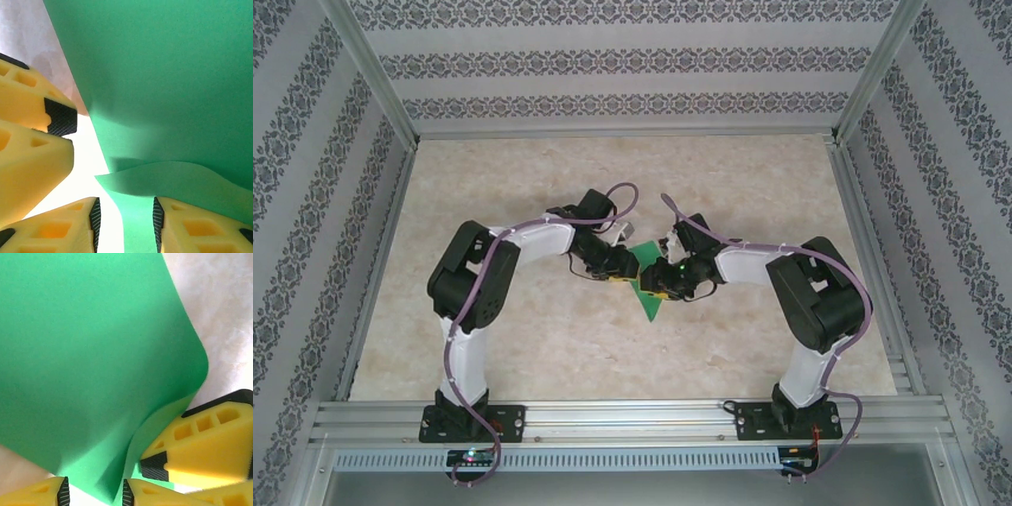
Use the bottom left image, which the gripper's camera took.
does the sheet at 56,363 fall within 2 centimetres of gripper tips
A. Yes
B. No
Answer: B
